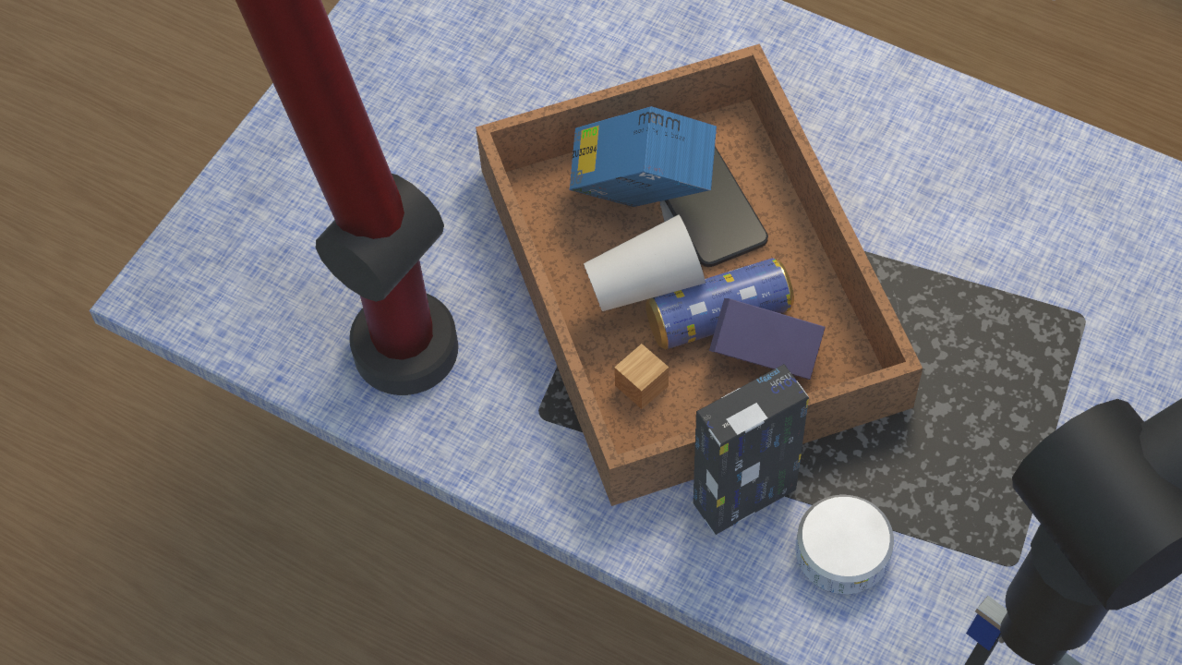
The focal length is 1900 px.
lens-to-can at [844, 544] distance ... 1.68 m
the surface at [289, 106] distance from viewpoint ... 1.50 m
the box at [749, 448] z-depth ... 1.61 m
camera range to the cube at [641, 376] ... 1.76 m
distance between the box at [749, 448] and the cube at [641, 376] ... 0.19 m
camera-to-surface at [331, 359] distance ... 1.83 m
